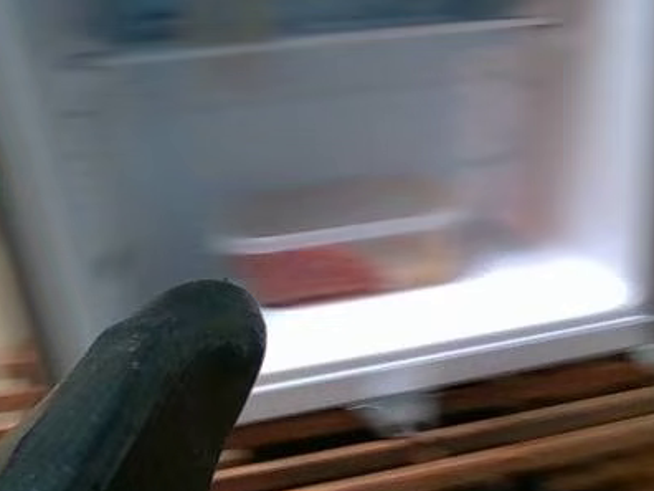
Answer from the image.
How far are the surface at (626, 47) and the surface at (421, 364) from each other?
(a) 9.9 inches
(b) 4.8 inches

a

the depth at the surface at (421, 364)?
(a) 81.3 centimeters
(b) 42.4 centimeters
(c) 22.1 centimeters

b

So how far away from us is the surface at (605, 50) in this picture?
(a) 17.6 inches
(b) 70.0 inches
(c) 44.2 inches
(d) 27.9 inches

a

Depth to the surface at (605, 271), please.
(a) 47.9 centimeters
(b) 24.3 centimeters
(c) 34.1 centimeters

a

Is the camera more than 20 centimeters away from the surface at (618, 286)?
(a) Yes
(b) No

a

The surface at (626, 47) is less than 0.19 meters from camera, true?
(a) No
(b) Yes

a

